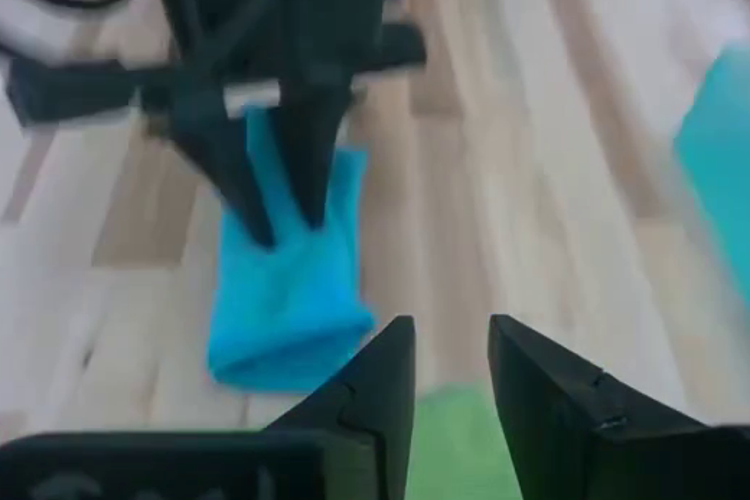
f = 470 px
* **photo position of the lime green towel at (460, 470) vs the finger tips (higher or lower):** lower
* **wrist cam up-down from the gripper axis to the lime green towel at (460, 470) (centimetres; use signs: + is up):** -11
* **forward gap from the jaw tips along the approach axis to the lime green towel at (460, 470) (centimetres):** 6
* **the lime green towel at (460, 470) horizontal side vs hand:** right
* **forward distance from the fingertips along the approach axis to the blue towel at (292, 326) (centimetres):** 9
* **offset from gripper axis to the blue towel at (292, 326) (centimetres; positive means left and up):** 6, -5
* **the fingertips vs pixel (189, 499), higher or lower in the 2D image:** higher
